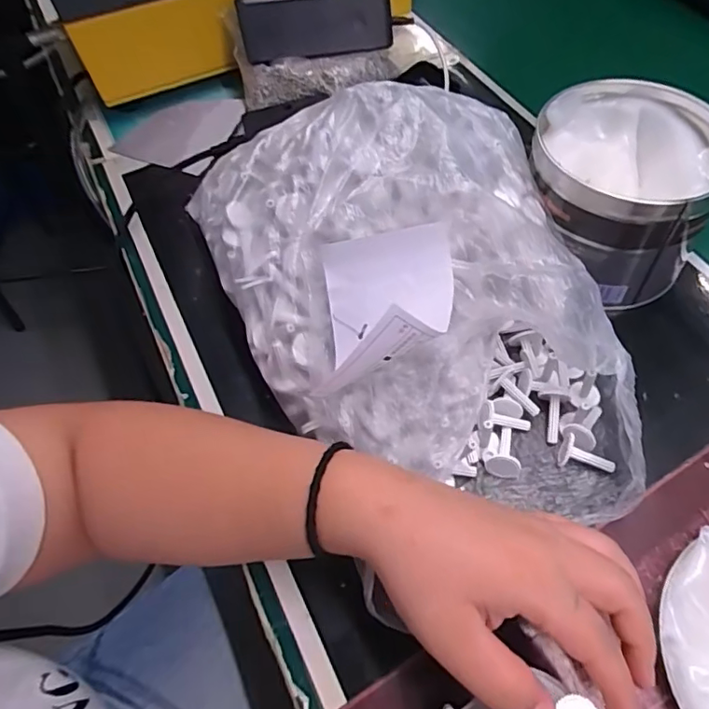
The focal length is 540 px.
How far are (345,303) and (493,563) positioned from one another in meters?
0.165

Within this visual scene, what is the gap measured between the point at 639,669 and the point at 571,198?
25.4 centimetres

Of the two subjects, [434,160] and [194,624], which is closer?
[434,160]

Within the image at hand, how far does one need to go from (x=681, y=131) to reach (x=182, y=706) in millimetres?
545

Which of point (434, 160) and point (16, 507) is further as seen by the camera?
point (434, 160)

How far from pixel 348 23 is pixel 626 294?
1.083ft

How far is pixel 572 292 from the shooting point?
0.275 metres

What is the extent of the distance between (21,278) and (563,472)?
1.336 m

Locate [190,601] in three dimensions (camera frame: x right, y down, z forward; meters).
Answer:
(-0.129, 0.200, 0.461)

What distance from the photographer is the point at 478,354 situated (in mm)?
329

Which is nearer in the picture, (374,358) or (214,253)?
(374,358)

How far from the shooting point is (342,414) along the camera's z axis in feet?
1.017

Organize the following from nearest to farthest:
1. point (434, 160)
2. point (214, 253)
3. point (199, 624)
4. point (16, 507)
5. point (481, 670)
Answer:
1. point (481, 670)
2. point (16, 507)
3. point (434, 160)
4. point (214, 253)
5. point (199, 624)

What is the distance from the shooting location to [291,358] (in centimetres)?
31.9

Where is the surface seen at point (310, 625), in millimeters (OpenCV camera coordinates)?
(-21, 142, 288)

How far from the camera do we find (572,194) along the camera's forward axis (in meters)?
0.318

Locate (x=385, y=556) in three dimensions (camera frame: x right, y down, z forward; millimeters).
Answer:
(14, 82, 219)

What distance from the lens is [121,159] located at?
0.517 meters

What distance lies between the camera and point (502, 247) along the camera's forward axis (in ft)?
0.981

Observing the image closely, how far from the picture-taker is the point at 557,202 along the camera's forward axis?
33.4 cm

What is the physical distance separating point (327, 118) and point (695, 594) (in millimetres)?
335

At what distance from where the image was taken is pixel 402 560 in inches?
8.45

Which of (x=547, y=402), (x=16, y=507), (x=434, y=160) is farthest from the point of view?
(x=547, y=402)
